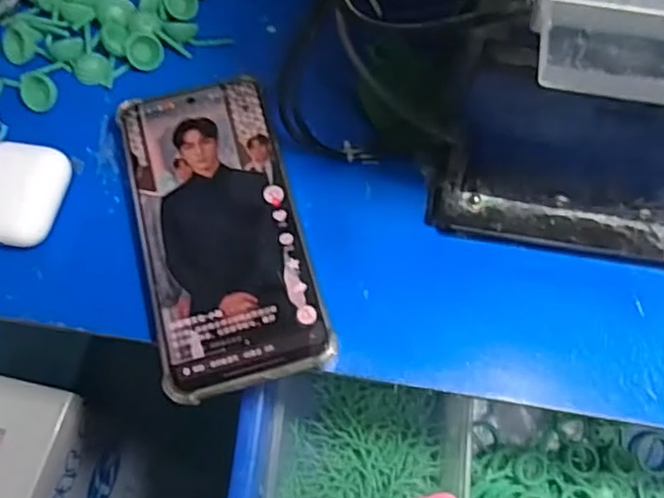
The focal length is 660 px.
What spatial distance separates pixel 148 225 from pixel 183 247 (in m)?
0.02

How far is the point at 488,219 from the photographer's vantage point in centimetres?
31.8

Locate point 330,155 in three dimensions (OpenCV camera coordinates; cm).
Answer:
(-0.1, -4.9, 34.5)

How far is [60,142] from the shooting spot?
1.158ft

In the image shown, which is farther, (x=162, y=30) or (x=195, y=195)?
(x=162, y=30)

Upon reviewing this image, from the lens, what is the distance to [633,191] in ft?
0.97

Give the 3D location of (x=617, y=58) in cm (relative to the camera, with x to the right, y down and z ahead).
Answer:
(7.4, -4.9, 16.7)

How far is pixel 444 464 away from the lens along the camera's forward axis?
0.39m

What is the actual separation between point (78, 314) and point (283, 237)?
0.337 feet

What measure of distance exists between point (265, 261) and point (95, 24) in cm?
18.4

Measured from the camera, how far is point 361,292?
1.031 feet

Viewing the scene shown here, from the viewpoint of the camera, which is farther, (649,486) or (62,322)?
(649,486)

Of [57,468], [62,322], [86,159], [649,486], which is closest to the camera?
[62,322]

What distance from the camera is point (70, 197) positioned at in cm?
33.9

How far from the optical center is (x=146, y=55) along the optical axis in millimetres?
376

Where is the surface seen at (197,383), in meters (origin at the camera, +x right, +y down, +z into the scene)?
(-0.059, 0.059, 0.291)

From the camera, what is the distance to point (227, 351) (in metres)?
0.30

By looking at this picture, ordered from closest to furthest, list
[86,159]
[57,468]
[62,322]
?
[62,322], [86,159], [57,468]

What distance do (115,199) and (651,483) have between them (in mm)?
359

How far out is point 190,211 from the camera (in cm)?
32.4

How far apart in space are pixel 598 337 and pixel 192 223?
0.20m

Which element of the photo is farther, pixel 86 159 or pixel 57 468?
pixel 57 468

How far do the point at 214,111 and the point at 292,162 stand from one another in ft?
0.17
